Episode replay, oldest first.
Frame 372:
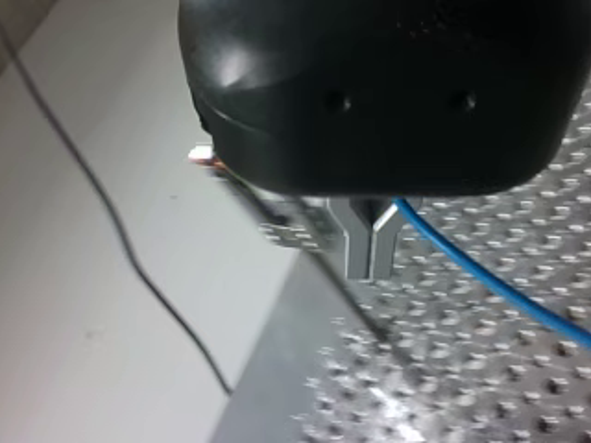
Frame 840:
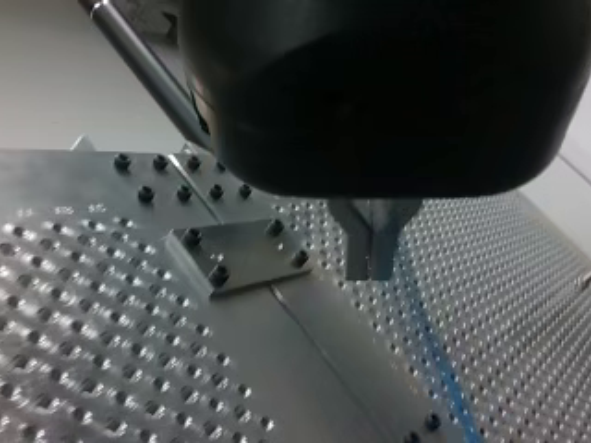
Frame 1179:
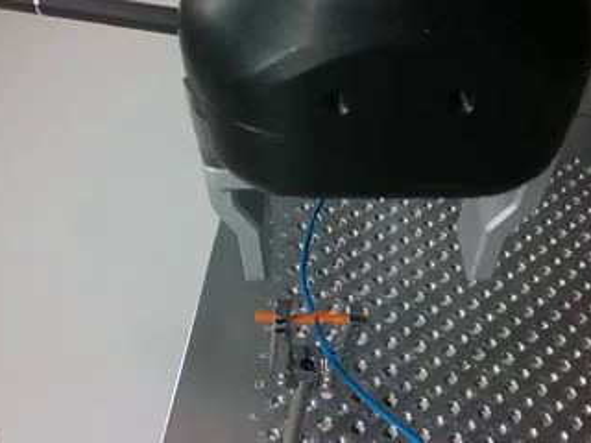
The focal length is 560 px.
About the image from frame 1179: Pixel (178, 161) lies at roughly 0.49 m from the camera.
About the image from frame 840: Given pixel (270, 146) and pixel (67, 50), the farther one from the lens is pixel (67, 50).
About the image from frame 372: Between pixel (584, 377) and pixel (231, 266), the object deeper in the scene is pixel (231, 266).
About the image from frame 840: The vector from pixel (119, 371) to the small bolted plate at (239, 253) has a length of 0.12 m.
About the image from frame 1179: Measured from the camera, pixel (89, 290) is 0.39 m away.
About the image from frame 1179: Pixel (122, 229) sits 0.43 m from the camera.
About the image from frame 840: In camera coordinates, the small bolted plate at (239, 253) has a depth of 0.36 m.
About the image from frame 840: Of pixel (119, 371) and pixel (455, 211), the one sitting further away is pixel (455, 211).
